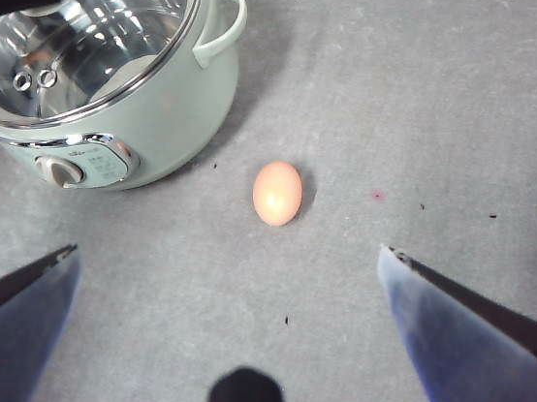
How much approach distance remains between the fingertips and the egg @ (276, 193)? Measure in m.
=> The egg @ (276, 193) is 0.222 metres ahead.
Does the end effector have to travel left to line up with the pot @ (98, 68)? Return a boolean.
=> True
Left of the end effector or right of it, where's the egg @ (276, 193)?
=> From what I can see, right.
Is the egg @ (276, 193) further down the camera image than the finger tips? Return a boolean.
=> False.
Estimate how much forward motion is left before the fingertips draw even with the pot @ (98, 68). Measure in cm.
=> Approximately 37.5 centimetres.
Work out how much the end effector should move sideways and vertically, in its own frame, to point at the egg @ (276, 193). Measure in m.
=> The gripper should go 0.031 metres to the right and 0.078 metres down.
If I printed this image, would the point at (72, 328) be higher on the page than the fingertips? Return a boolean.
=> False.
